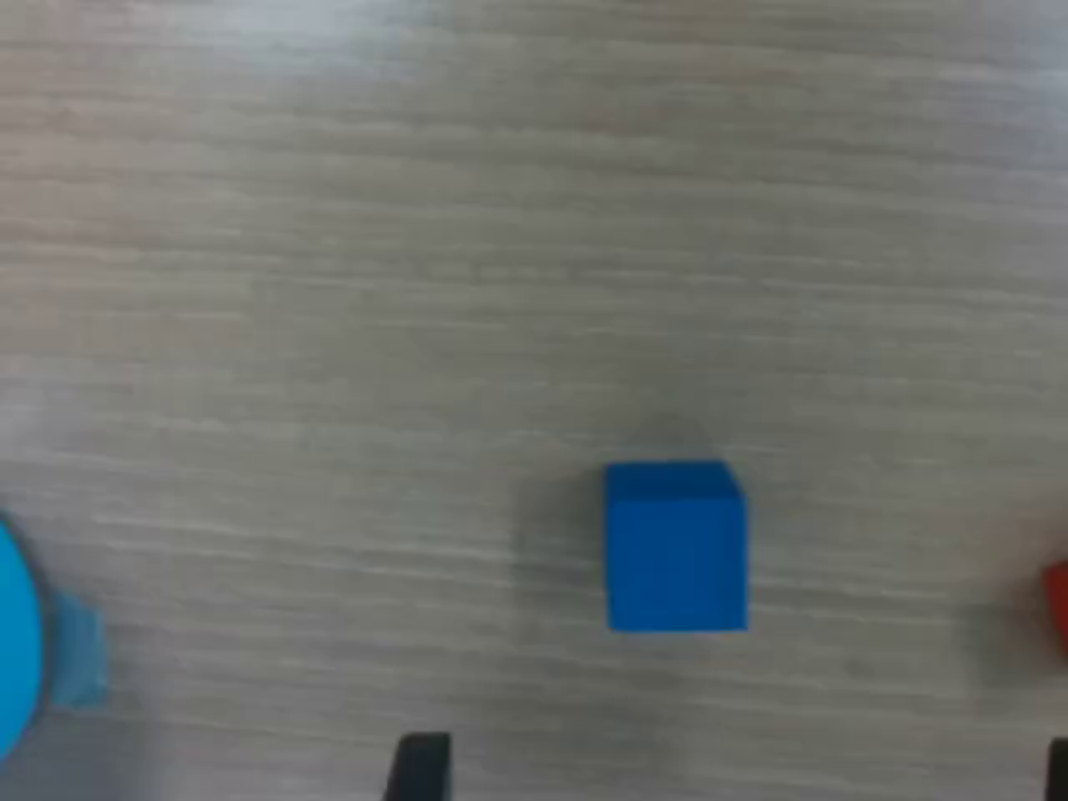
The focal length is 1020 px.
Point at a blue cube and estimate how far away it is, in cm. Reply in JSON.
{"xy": [676, 554], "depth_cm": 18.3}
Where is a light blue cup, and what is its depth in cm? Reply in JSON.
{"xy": [54, 646], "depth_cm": 21.8}
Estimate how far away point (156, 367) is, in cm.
20.5
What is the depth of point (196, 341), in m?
0.204
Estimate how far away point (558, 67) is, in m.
0.192
